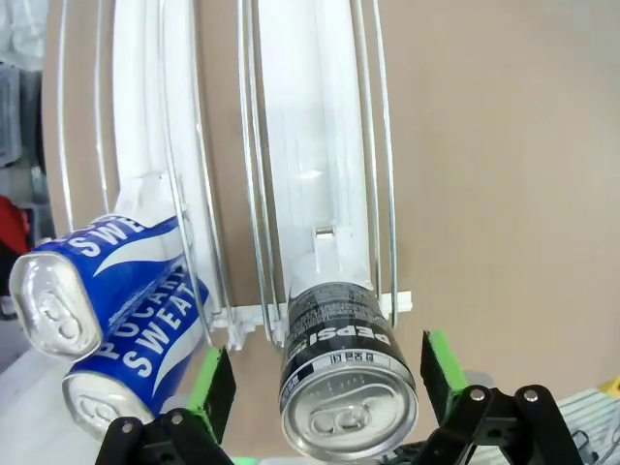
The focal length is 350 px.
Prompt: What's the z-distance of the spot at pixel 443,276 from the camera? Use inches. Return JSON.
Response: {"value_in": 10.5}

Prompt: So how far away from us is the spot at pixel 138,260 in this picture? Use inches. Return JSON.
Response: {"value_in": 6.2}

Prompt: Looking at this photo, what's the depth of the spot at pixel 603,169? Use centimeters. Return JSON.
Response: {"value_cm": 24.8}

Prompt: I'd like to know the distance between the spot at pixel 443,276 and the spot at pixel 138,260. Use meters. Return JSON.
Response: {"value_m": 0.220}

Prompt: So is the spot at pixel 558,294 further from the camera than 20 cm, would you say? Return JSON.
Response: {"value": true}

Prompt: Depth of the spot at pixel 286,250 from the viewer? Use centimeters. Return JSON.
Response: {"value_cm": 24.9}

